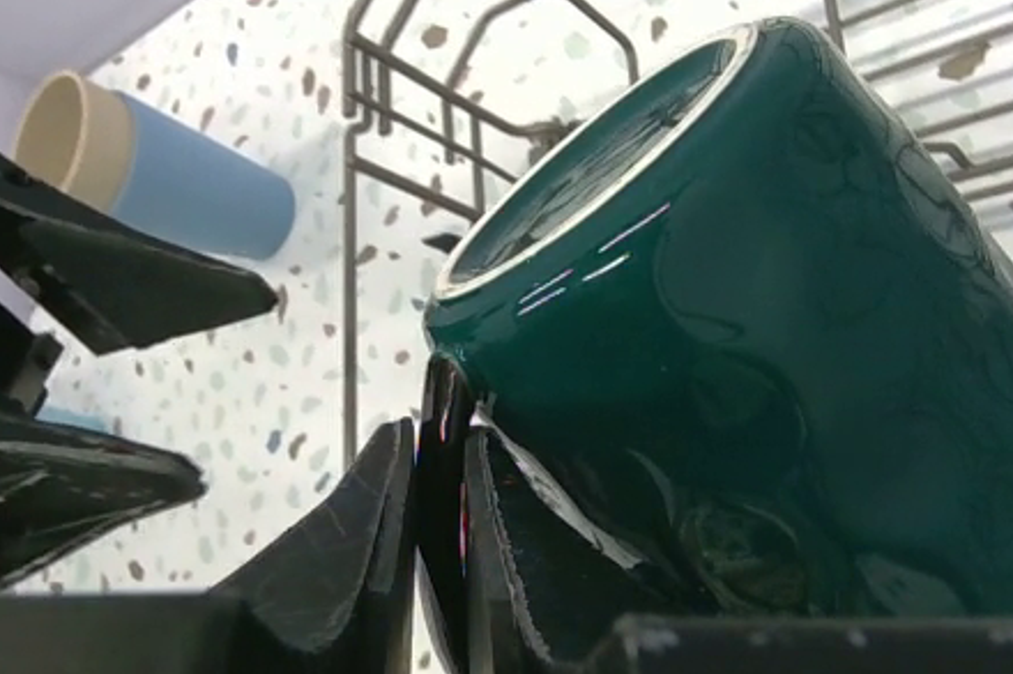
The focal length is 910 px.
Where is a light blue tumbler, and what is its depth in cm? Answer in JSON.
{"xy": [166, 192], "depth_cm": 52.2}
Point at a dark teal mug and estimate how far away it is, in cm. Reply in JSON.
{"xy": [800, 348], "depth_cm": 11.7}
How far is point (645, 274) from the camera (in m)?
0.116
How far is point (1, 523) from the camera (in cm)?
23.3
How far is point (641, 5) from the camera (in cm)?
45.6
